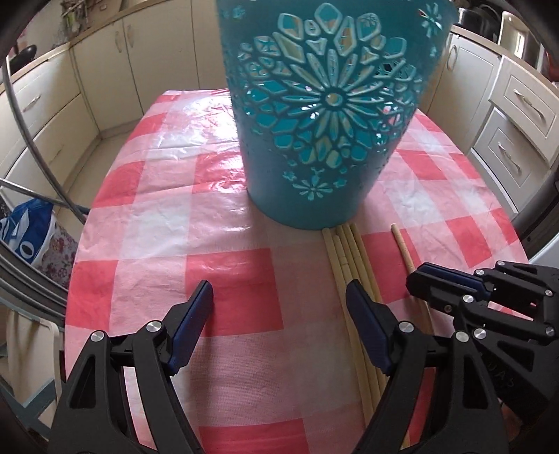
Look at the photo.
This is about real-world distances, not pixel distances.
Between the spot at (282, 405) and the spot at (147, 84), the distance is 133.8 centimeters.
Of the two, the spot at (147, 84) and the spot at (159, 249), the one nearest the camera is the spot at (159, 249).
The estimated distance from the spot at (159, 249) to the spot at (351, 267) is 13.1 centimeters.
